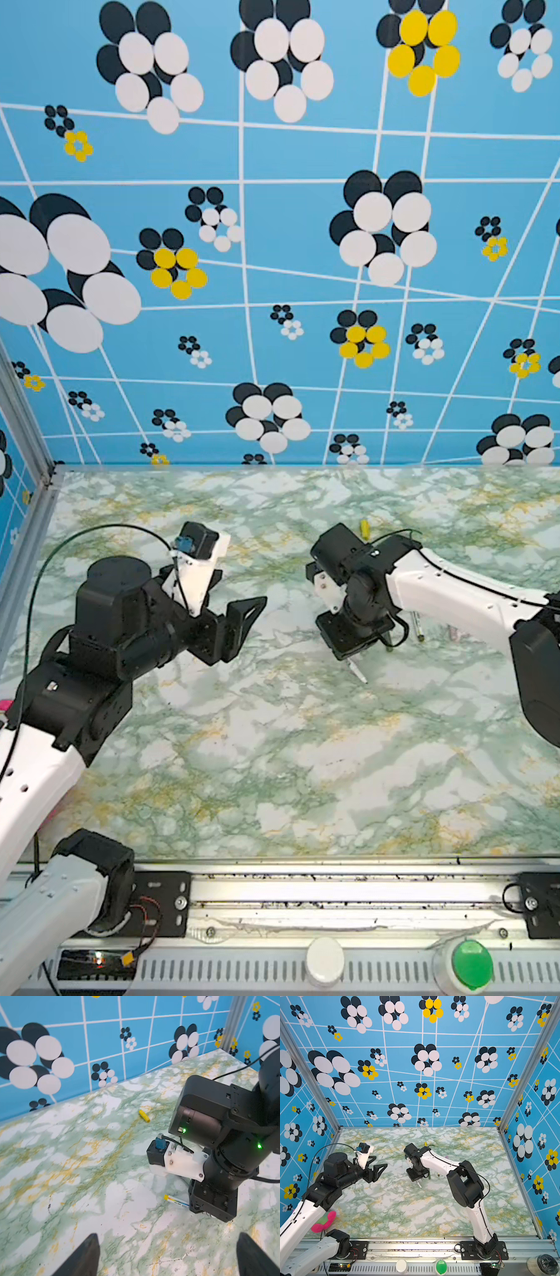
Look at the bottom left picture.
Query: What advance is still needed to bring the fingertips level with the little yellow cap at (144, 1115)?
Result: 42.0 cm.
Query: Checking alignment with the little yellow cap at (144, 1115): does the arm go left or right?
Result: Left.
